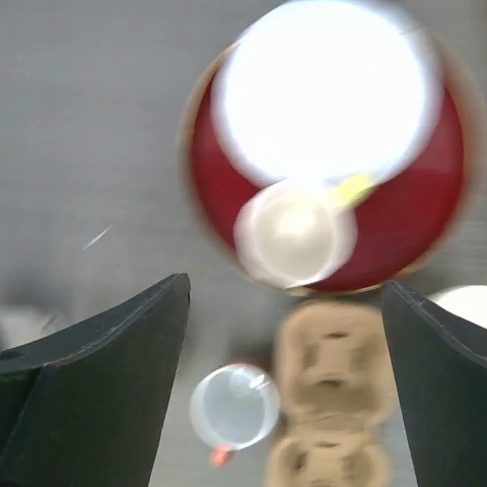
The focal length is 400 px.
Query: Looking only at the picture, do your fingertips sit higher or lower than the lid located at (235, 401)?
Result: Higher.
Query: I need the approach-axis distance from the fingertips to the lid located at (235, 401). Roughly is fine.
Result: Around 4cm.
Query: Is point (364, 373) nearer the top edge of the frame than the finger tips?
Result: No.
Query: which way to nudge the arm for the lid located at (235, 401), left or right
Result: Left.
